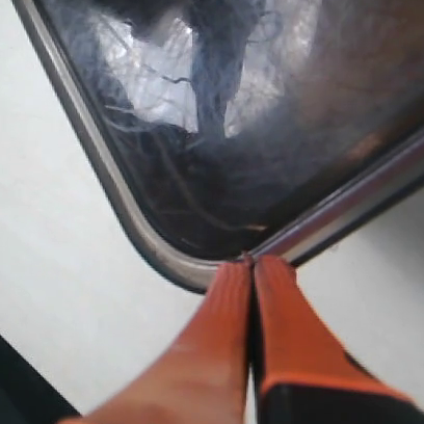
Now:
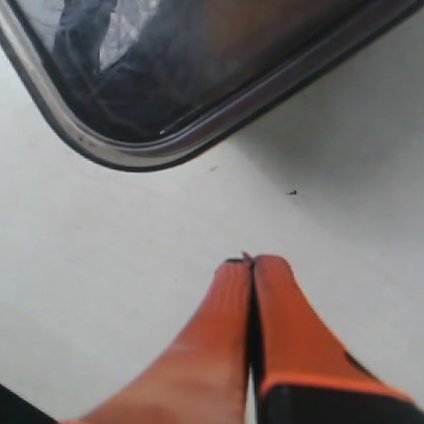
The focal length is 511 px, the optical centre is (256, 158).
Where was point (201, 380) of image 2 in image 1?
on the gripper
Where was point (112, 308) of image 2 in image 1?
hidden
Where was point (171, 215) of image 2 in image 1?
hidden
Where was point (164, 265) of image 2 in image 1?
hidden
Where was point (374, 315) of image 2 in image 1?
out of view
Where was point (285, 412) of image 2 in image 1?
on the gripper
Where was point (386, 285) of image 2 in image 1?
out of view
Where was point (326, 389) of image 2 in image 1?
on the gripper
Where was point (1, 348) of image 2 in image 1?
out of view
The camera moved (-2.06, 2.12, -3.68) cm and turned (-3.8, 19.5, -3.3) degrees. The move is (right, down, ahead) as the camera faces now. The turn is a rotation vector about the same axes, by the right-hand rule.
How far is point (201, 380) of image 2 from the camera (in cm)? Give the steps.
Same point in image 1: it moves with the camera, so can't triangulate
Estimated depth ≈ 6.9 cm
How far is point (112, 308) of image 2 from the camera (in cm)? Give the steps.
Same point in image 1: hidden, so can't triangulate
Estimated depth ≈ 26.6 cm
